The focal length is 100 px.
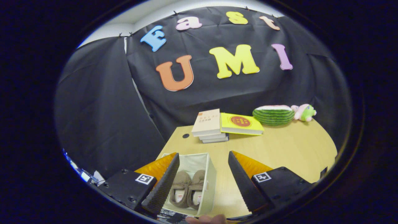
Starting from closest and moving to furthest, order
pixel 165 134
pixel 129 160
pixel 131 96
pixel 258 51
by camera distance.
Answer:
pixel 258 51 → pixel 129 160 → pixel 131 96 → pixel 165 134

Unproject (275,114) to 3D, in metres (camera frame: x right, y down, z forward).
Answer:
(0.431, -0.009, 0.495)

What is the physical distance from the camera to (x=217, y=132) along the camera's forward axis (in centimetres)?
54.5

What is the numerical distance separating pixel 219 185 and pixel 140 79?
1.07 meters

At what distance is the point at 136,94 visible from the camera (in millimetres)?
832

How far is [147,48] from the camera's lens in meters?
0.64

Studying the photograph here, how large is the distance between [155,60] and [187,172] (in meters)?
0.97

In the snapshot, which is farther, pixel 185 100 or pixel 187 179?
pixel 185 100

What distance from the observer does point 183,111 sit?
88.8 cm

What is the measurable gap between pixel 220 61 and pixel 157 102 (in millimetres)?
667

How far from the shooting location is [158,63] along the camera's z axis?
710mm

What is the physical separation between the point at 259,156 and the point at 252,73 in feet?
2.11

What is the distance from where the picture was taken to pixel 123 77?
2.223 feet

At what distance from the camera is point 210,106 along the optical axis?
2.697 ft

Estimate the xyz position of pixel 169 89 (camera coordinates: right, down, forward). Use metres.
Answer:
(-0.290, -0.261, 0.815)

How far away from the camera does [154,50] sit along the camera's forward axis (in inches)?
25.22

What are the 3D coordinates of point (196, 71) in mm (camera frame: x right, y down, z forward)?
(-47, -382, 707)

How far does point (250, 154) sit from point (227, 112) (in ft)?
1.56

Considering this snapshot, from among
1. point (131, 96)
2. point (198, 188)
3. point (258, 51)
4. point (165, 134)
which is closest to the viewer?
point (198, 188)

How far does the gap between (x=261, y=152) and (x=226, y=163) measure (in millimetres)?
180

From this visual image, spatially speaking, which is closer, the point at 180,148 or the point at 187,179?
the point at 187,179

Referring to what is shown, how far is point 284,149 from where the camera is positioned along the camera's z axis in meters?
0.35
